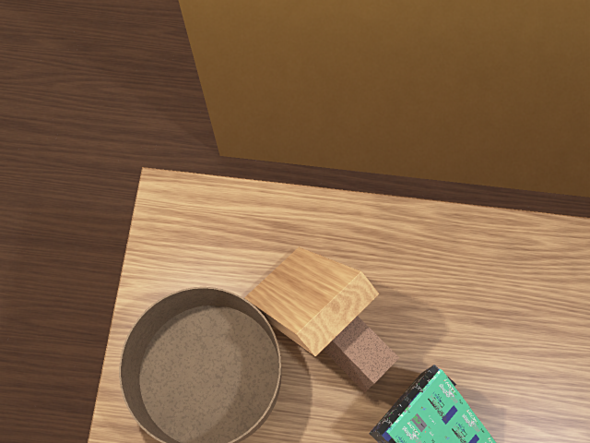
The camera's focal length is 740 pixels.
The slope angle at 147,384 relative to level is 0°.
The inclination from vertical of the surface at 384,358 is 90°.
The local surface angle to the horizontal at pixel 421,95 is 90°.
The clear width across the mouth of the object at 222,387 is 18.6 cm.
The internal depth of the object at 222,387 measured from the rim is 9.9 cm.
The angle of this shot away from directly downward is 17°.
